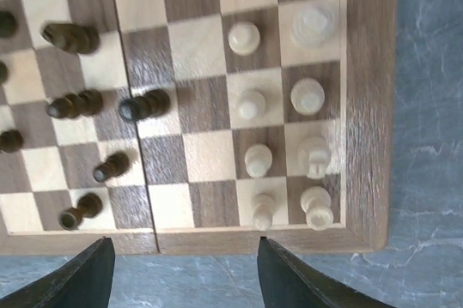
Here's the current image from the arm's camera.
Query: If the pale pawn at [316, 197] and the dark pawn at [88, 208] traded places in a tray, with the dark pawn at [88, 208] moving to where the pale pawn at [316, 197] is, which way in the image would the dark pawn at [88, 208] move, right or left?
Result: Right.
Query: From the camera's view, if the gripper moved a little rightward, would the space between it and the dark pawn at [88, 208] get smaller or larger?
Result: Larger.
